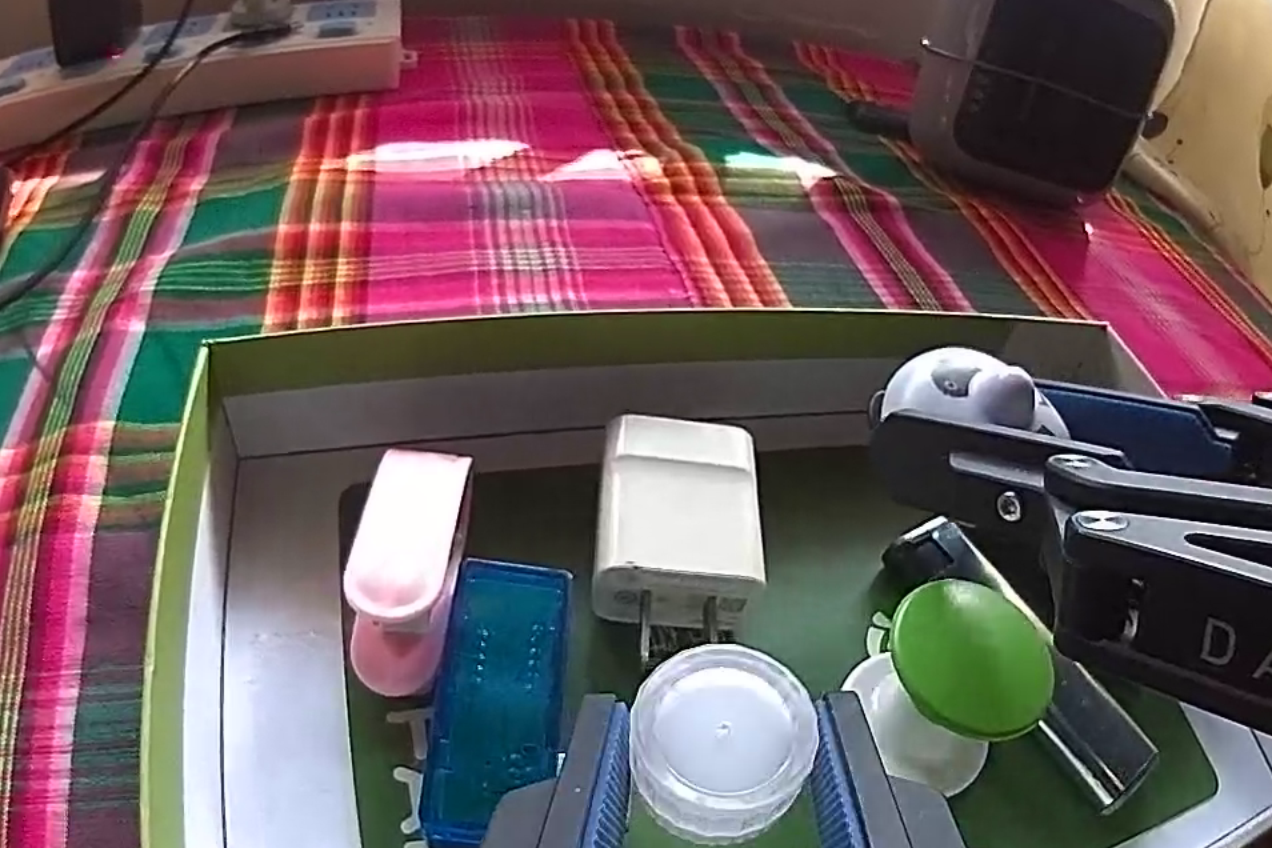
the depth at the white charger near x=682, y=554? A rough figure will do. It's about 6 inches away.
